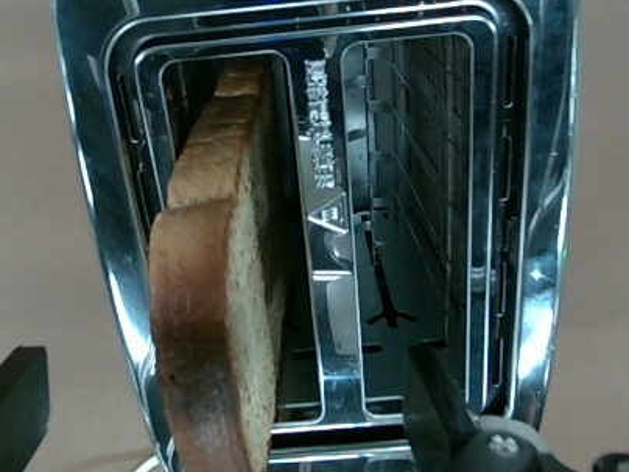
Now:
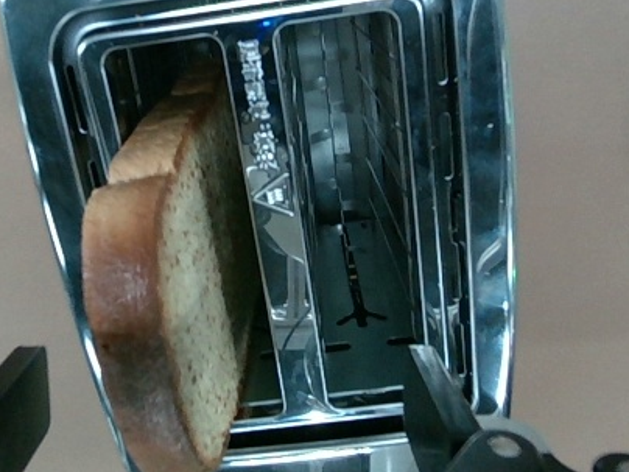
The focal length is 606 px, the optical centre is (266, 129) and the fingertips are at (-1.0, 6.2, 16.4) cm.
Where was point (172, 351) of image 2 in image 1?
[234, 378]
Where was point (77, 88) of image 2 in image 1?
[129, 97]
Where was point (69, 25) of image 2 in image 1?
[126, 35]
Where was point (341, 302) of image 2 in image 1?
[371, 301]
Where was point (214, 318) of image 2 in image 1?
[260, 330]
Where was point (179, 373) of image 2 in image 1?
[240, 398]
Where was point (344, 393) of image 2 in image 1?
[380, 398]
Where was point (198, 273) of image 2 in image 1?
[250, 289]
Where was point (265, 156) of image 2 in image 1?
[323, 176]
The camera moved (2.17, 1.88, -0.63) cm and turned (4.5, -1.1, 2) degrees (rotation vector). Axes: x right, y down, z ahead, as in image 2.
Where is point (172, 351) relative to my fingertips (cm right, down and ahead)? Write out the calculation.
In image 1: (234, 378)
Lens distortion: small
With the camera's turn undone = (234, 378) rotated by (-4.5, 1.1, -2) degrees = (255, 436)
Parallax in y = 436 − 351 = 85 px
Pixels from centre = 436 − 129 = 307 px
Depth = (focal length × move down − pixels from centre × move ahead) / parallax = (606 × 1.88 − 307 × (-0.63)) / 85 = (1139.28 − (-193.41)) / 85 = 1332.69 / 85 = 15.7 cm
Right of the camera = (x − centre x) × depth / focal length = (172 − 266) × 15.7 / 606 = -2.4 cm
Down from the camera = (y − centre y) × depth / focal length = (351 − 129) × 15.7 / 606 = 5.8 cm
From the fingertips = (right, down, depth) − fingertips = (-2.4, 5.8, 15.7) − (-1.0, 6.2, 16.4) = (-1.4, -0.4, -0.7) cm
Would closing now pinch that exact spot? yes
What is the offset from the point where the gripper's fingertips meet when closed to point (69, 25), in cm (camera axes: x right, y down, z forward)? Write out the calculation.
In image 1: (126, 35)
Lens distortion: small
With the camera's turn undone = (126, 35) rotated by (-4.5, 1.1, -2) degrees = (137, 88)
Parallax in x = 137 − 69 = 68 px
Pixels from centre = 137 − 266 = -129 px
Depth = (focal length × move right − pixels from centre × move ahead) / parallax = (606 × 2.17 − (-129) × (-0.63)) / 68 = (1315.02 − 81.27) / 68 = 1233.75 / 68 = 18.1 cm
Right of the camera = (x − centre x) × depth / focal length = (69 − 266) × 18.1 / 606 = -5.9 cm
Down from the camera = (y − centre y) × depth / focal length = (25 − 129) × 18.1 / 606 = -3.1 cm
From the fingertips = (right, down, depth) − fingertips = (-5.9, -3.1, 18.1) − (-1.0, 6.2, 16.4) = (-4.9, -9.3, 1.7) cm
Would closing now pinch that exact spot? no
